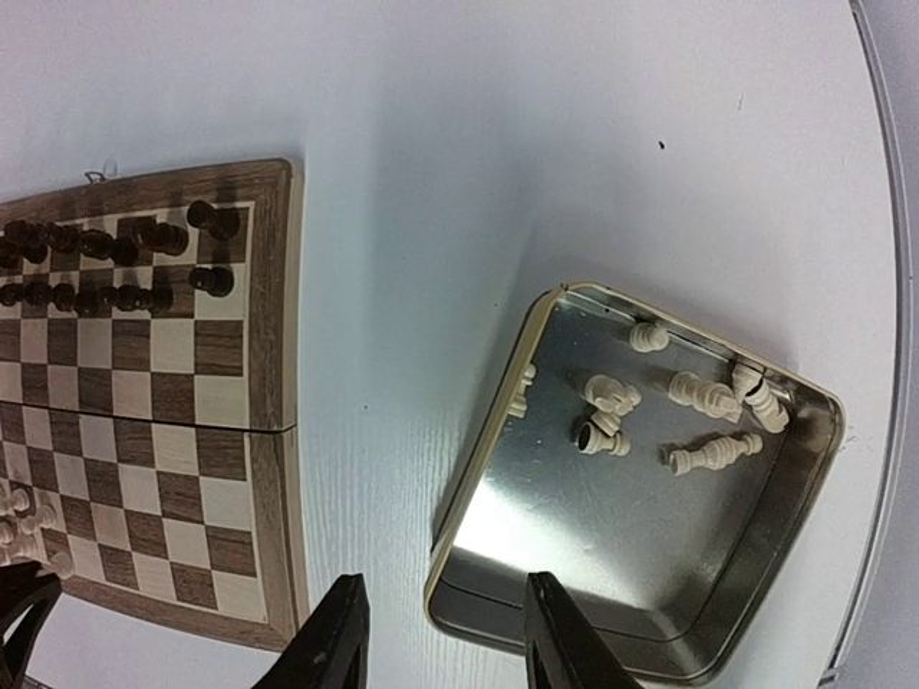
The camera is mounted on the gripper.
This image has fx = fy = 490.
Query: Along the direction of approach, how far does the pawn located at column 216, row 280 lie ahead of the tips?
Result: 15.9 centimetres forward.
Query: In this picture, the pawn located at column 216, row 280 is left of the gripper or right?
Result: Left for the pawn located at column 216, row 280.
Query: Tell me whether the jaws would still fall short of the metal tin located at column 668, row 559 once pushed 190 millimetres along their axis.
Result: No.
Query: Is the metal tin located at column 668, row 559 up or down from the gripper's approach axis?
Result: Move the gripper down.
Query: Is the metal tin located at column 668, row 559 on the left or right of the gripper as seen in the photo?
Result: Right, no doubt.
